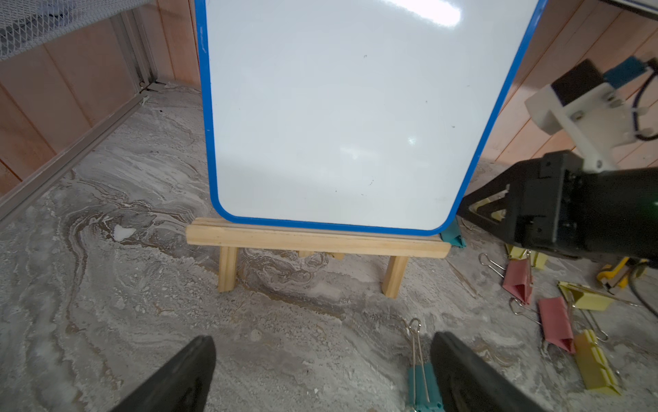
(1) Horizontally, does moving the gripper right lead toward the teal clip near 421,387?
a: Yes
b: No
Solution: a: Yes
(2) In the picture, would the wooden easel near 313,240 be moved right or left to get to the teal clip near 421,387?
a: left
b: right
Solution: b: right
(3) Does the wooden easel near 313,240 need to move down or up in the image so that it reaches the teal clip near 421,387?
a: up
b: down
Solution: b: down
